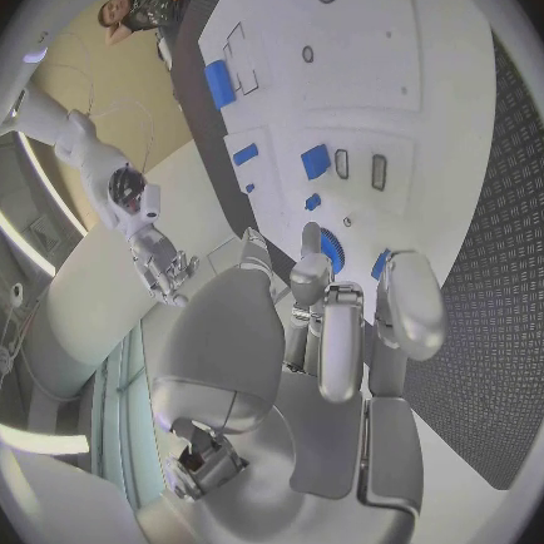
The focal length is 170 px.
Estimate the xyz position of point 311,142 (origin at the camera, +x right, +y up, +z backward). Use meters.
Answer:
(0.040, 0.106, -0.151)

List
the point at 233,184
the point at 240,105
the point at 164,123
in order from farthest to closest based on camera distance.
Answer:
the point at 164,123, the point at 233,184, the point at 240,105

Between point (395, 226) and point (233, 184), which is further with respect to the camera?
point (233, 184)

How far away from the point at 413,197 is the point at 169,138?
158.0cm

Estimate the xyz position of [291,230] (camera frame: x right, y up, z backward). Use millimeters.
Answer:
(34, 59, -293)

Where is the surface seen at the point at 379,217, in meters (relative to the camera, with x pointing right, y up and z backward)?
(0.098, 0.040, -0.135)

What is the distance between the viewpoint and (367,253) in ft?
0.556

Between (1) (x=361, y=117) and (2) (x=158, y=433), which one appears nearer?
(1) (x=361, y=117)

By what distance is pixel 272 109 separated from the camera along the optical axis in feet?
0.555

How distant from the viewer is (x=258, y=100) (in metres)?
0.177

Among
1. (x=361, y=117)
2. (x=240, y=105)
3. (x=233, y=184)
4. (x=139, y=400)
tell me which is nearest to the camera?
(x=361, y=117)

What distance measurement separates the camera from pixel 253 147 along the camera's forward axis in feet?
0.719

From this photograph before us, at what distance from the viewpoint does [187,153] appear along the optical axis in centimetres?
120.9

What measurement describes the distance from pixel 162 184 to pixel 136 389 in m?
1.683

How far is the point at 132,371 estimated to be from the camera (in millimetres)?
1434

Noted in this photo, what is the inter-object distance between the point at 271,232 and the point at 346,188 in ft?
0.761

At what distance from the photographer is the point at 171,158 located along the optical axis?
1141 millimetres

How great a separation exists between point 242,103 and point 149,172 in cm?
134.8

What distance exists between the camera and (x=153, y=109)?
84.7cm

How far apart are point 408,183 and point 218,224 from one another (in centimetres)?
170.7

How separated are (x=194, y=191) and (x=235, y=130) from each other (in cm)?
132.6

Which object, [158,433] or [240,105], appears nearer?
[240,105]

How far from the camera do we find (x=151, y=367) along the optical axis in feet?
3.194
